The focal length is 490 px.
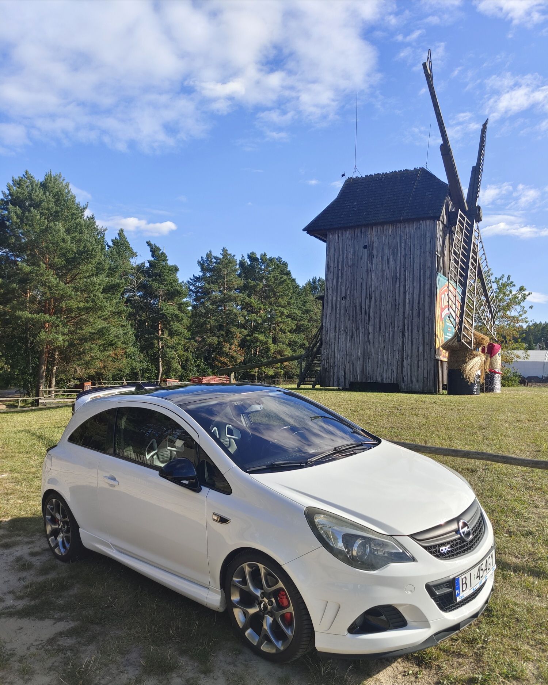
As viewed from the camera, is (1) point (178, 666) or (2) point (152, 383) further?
(2) point (152, 383)

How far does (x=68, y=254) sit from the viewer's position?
32.4m

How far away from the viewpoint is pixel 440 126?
22797mm

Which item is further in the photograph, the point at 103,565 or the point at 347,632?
the point at 103,565

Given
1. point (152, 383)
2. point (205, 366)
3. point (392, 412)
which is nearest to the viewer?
point (152, 383)

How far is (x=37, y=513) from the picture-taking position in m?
5.93

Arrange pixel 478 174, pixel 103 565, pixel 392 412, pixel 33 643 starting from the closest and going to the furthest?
1. pixel 33 643
2. pixel 103 565
3. pixel 392 412
4. pixel 478 174

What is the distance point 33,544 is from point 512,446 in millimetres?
7386

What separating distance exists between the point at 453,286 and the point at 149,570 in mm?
22379

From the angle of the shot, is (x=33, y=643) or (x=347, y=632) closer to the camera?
(x=347, y=632)

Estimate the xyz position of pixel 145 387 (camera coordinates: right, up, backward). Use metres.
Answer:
(-1.35, -0.47, -5.14)

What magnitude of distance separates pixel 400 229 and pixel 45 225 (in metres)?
22.7

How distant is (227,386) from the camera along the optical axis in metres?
4.62

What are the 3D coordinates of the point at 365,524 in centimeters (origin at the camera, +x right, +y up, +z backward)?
(52, -103, -276)

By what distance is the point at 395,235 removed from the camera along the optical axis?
73.4 ft

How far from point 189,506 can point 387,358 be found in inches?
778

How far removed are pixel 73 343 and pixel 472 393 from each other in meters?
27.1

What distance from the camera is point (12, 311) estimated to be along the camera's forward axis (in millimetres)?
30812

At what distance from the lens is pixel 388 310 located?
2231cm

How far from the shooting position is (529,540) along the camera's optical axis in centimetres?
468

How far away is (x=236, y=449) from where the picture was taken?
11.4 ft

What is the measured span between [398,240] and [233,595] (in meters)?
21.0

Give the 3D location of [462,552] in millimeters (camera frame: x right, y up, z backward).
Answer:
(1128, -1259, -2928)
